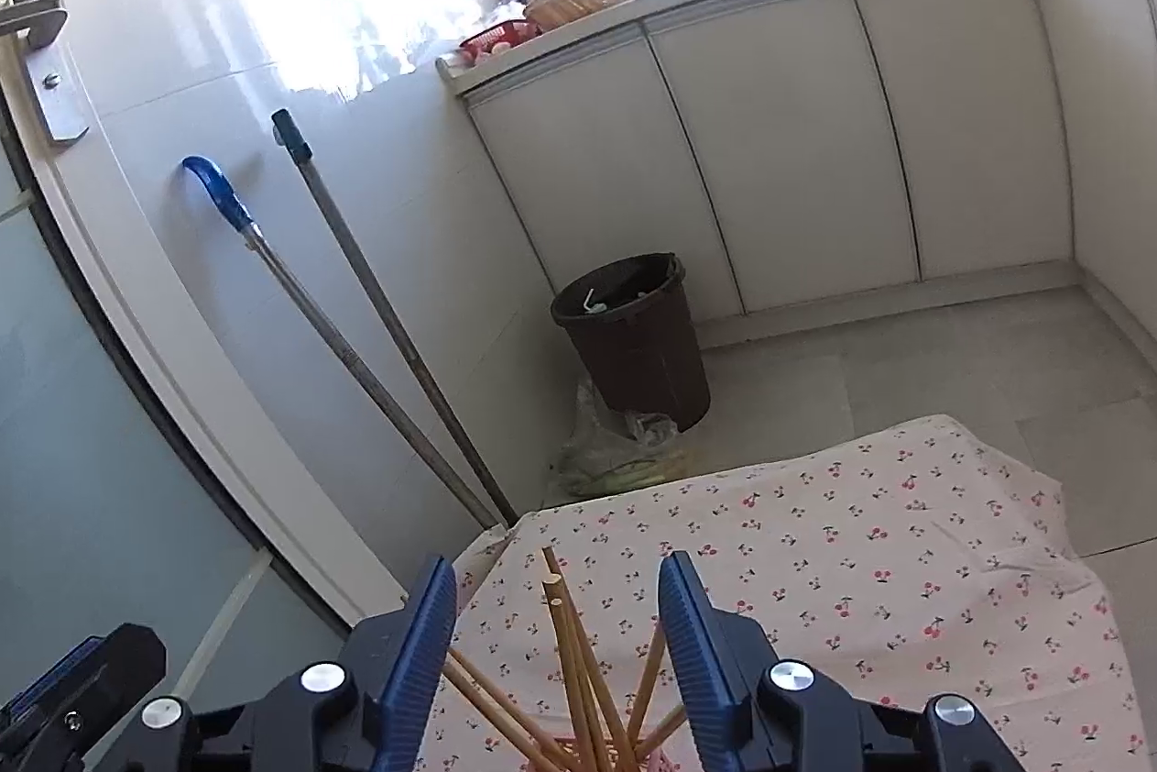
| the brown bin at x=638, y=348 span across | 211 mm |
